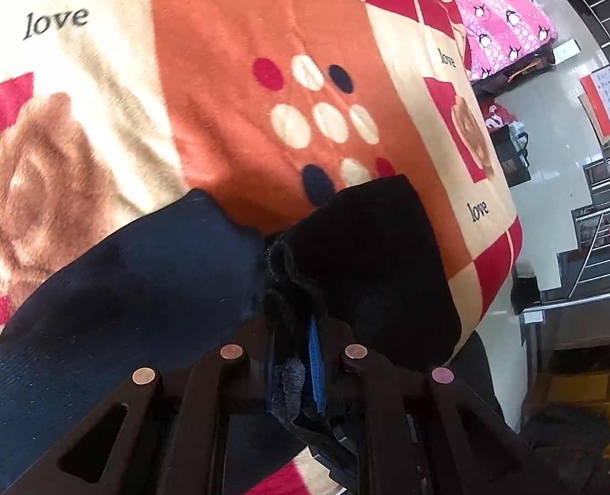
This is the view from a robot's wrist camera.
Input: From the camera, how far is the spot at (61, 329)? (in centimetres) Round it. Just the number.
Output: 9
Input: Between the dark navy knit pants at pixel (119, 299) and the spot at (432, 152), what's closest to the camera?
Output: dark navy knit pants at pixel (119, 299)
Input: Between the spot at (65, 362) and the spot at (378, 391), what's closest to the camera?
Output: spot at (378, 391)
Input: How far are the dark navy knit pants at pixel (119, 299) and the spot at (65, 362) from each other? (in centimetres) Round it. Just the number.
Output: 5
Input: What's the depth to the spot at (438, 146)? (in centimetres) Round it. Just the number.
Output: 30
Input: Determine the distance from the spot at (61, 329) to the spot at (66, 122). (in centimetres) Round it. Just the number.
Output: 12
